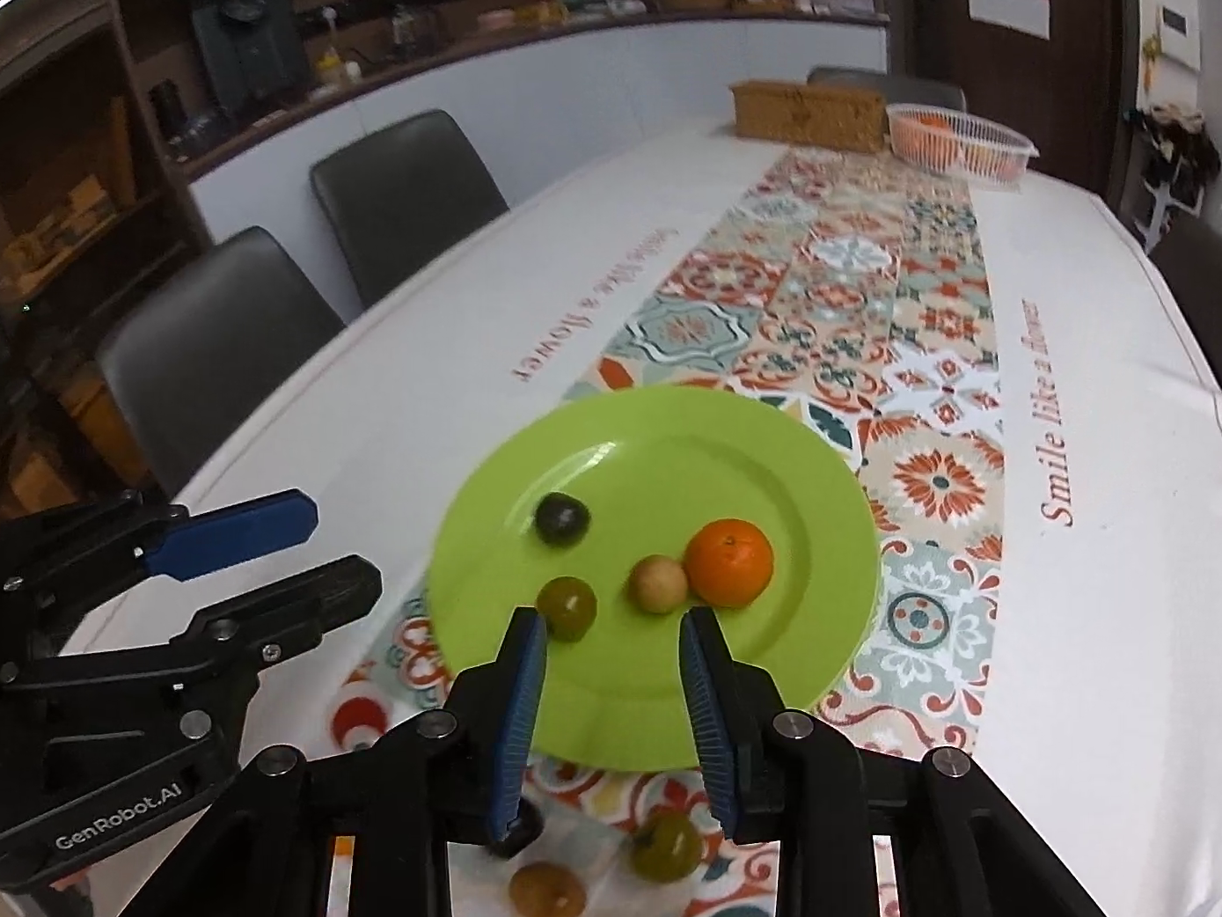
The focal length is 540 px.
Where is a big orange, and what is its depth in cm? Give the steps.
Pixel: (728, 562)
Edges: (684, 563), (773, 563)
Size in pixels = 773 - 684 = 89 px
True size: about 3.9 cm
Distance from the camera = focal length * true size / size in pixels = 540 * 3.9 / 89 = 23.7 cm
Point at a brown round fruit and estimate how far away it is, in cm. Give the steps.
Pixel: (655, 583)
Edges: (629, 585), (687, 585)
Size in pixels = 687 - 629 = 58 px
True size: about 2.5 cm
Distance from the camera = focal length * true size / size in pixels = 540 * 2.5 / 58 = 23.3 cm
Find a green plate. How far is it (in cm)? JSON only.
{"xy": [660, 463], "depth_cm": 30.3}
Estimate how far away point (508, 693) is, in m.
0.09
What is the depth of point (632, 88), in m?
1.53
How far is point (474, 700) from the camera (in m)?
0.09
